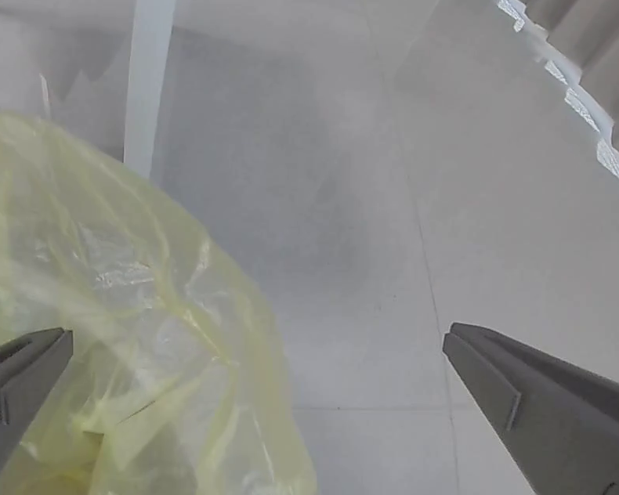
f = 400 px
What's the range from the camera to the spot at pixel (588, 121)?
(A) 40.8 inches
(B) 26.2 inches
A
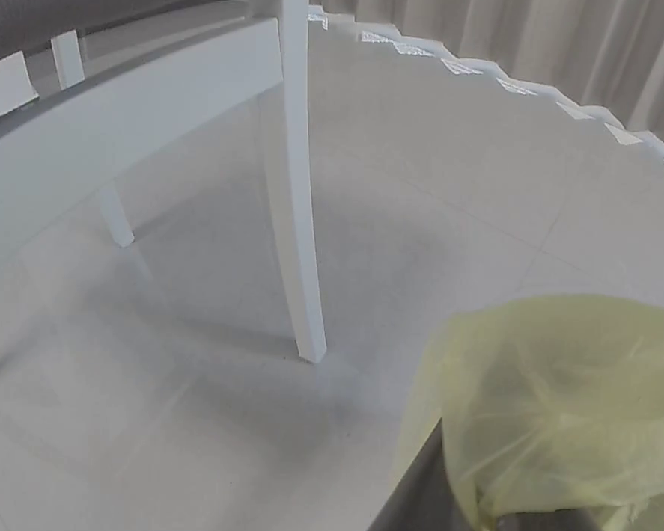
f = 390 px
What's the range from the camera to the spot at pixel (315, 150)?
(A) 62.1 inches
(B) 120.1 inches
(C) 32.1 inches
C
